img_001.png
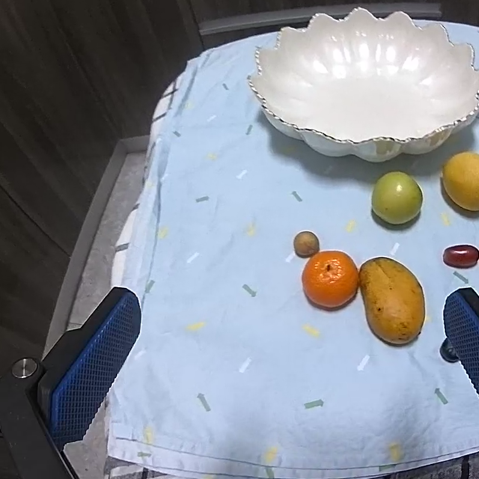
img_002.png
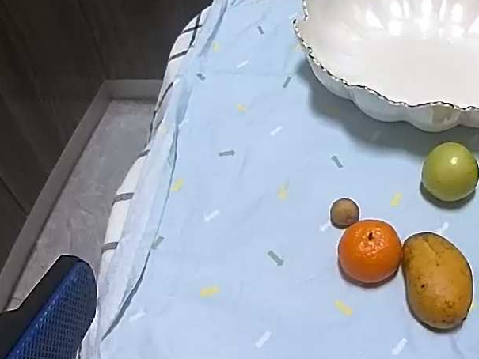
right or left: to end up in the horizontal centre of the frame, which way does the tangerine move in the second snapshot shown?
Left
